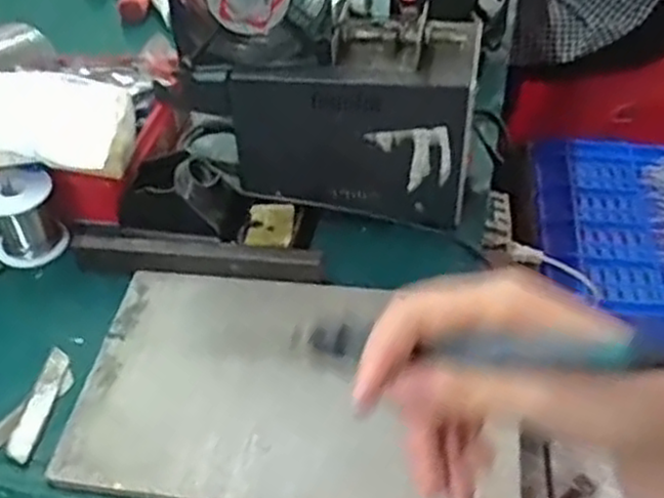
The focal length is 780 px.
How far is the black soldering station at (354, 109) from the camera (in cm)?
63.7
